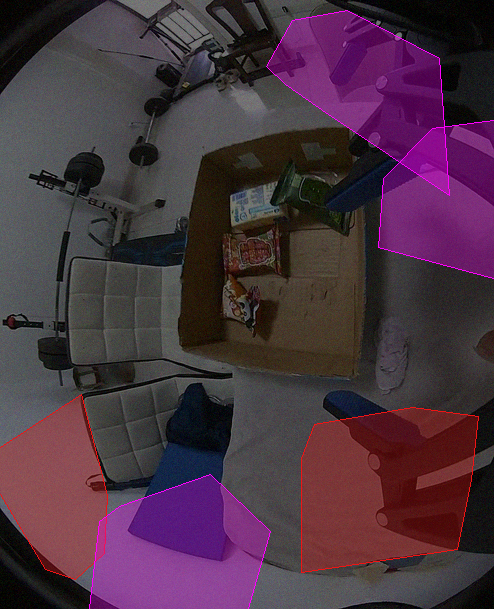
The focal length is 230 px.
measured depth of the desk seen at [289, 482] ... 340 millimetres
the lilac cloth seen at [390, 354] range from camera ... 296 millimetres
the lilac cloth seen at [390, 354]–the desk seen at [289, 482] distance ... 300 millimetres
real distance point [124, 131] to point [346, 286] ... 2515 millimetres
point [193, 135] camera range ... 1513 millimetres
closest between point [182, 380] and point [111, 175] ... Point [182, 380]
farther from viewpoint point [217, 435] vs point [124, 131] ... Point [124, 131]
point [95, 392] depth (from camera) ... 609 millimetres
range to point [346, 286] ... 328 millimetres
